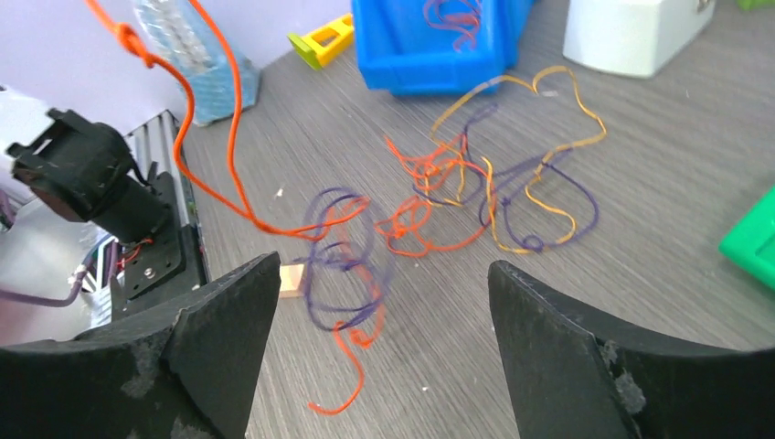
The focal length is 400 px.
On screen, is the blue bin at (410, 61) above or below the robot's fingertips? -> In the camera image, the blue bin at (410, 61) is above the robot's fingertips.
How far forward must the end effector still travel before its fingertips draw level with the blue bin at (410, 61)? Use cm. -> The approach-axis offset between the TCP and the blue bin at (410, 61) is 30 cm.
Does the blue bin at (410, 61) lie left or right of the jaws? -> The blue bin at (410, 61) is positioned to the gripper's right.
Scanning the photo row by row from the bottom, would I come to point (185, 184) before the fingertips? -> No.
